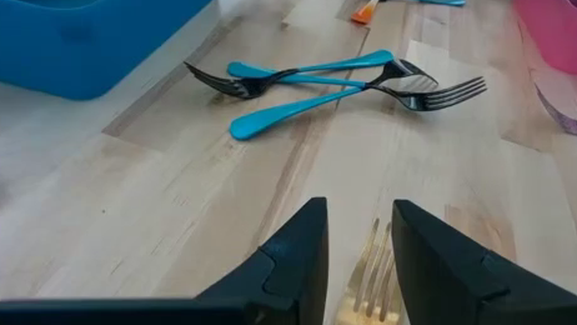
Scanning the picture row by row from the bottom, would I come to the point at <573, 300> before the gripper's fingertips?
yes
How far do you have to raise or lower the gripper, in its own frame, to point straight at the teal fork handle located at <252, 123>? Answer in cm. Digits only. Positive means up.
-2.4
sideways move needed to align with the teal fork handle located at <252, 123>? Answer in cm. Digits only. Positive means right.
-5.9
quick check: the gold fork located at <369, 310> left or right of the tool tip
right
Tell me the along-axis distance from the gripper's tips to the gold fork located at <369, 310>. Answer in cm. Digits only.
5.6
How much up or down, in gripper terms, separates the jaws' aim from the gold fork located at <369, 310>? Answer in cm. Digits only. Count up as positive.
-8.3
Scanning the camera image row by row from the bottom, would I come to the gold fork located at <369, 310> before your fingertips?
yes
